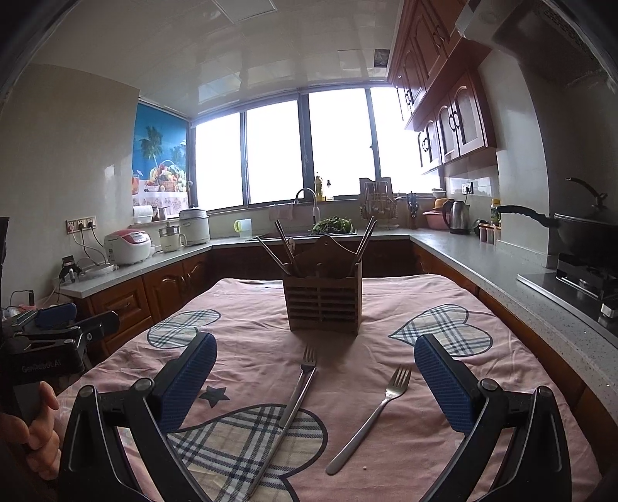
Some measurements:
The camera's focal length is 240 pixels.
Question: Determine the additional camera distance of pixel (350, 128) over pixel (325, 240).
Answer: roughly 153.2 cm

Question: Determine the additional camera distance of pixel (189, 145) over pixel (477, 309).
Answer: roughly 177.9 cm

Question: Determine the additional camera distance of pixel (463, 146) over pixel (426, 435).
Answer: roughly 75.9 cm

